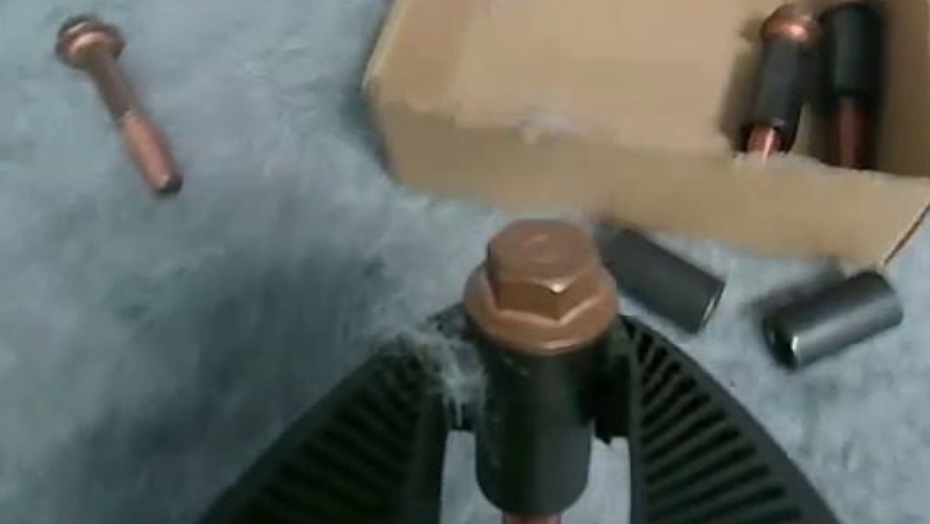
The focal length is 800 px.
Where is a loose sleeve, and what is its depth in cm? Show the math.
Position in the image: (658, 275)
Edges: (635, 302), (666, 250)
Apparent size = sqrt((666 - 635)**2 + (302 - 250)**2) = 61 px
Real size ~ 1.7 cm
Distance from the camera = focal length * real size / apparent size = 800 * 1.7 / 61 = 22.3 cm
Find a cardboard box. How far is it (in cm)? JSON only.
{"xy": [576, 175], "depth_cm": 22.6}
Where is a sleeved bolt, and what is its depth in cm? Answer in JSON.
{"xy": [535, 433], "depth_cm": 11.5}
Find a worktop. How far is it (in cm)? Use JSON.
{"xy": [220, 332], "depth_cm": 22.8}
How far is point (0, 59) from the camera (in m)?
0.284
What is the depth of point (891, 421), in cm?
21.6
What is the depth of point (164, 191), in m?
0.250
